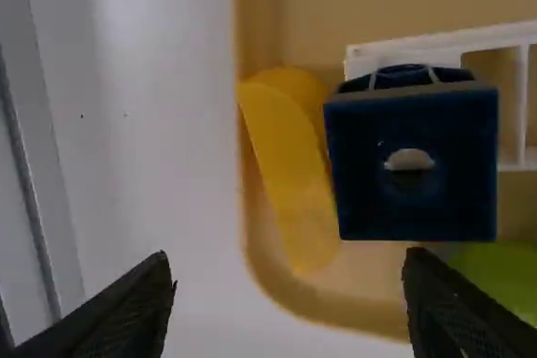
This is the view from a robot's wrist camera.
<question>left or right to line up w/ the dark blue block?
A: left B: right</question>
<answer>B</answer>
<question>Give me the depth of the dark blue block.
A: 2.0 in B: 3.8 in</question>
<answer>B</answer>
